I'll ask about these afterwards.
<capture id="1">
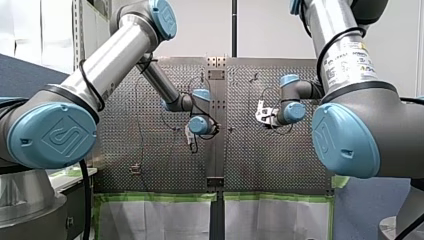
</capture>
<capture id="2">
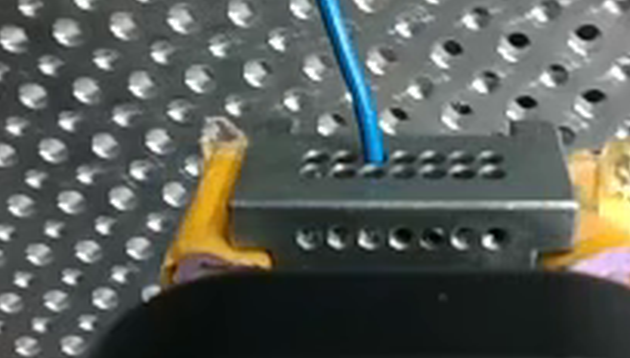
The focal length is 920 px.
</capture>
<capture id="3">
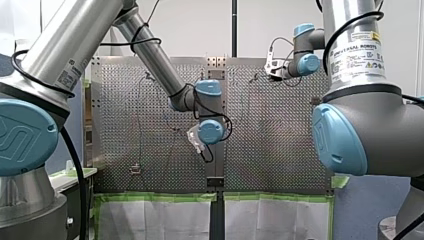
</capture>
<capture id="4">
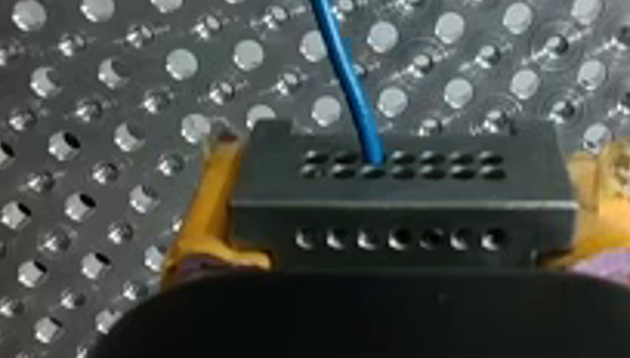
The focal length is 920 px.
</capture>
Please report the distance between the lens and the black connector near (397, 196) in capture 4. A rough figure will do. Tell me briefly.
Roughly 12 centimetres.
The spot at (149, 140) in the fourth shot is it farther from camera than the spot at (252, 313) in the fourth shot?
Yes.
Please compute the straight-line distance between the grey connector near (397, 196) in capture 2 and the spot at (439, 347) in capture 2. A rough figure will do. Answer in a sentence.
It comes to 4 centimetres.
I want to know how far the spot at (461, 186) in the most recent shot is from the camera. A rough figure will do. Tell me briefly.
Approximately 12 centimetres.
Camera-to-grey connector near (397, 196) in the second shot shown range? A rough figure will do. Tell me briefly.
12 centimetres.
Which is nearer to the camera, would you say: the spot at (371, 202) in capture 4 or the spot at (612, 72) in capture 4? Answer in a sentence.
The spot at (371, 202) in capture 4 is in front.
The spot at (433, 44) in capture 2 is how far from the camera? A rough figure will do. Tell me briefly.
Maybe 27 centimetres.
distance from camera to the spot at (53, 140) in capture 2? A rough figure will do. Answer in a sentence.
The depth is 33 centimetres.
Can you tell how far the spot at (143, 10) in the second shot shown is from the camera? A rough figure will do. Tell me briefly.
29 centimetres, roughly.
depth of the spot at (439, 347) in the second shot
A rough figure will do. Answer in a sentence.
It's roughly 8 centimetres from the lens.
